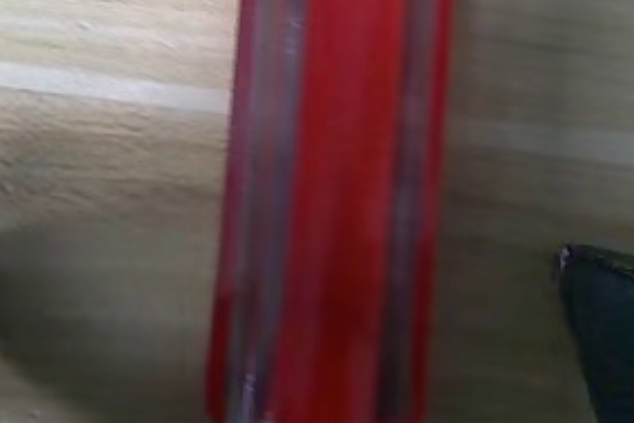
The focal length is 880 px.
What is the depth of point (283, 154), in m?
0.087
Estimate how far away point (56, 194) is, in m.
0.104
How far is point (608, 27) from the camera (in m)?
0.104
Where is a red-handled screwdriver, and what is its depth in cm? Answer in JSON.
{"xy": [330, 263], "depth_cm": 8.5}
